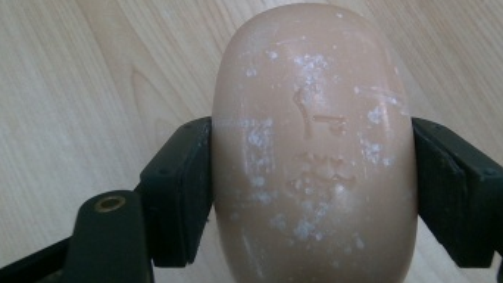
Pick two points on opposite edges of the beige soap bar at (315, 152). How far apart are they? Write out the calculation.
True size ≈ 4.9 cm
Edges: (213, 152), (414, 152)
Apparent size = 414 − 213 = 201 px
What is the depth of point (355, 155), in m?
0.07
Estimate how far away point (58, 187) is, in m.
0.17
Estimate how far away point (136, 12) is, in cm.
17.9
